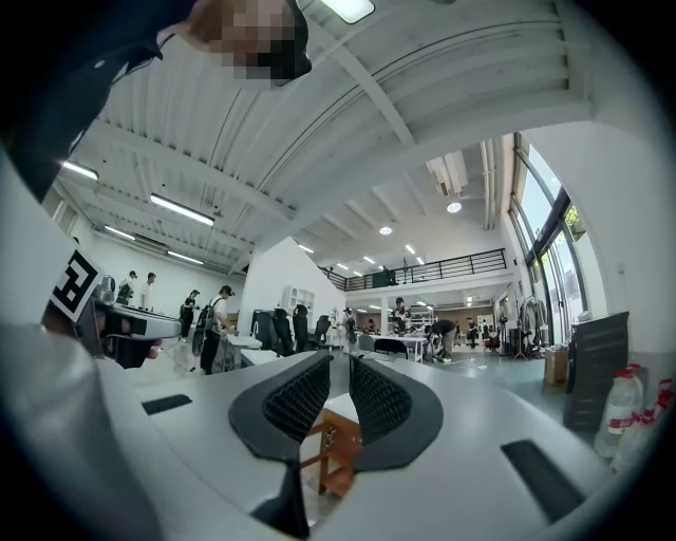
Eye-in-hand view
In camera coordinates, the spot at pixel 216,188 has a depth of 185 cm.
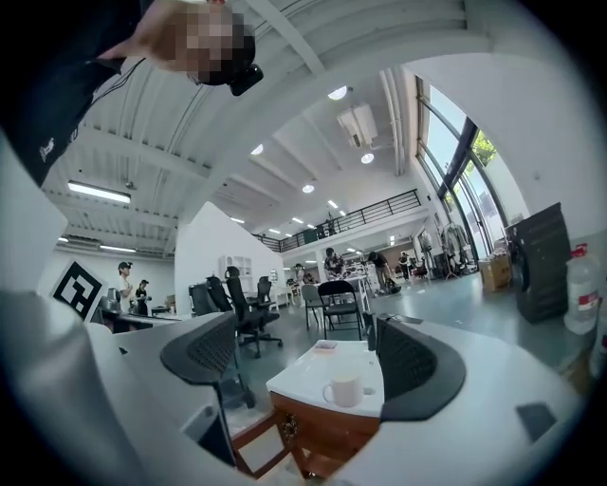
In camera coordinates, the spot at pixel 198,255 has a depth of 280 cm.
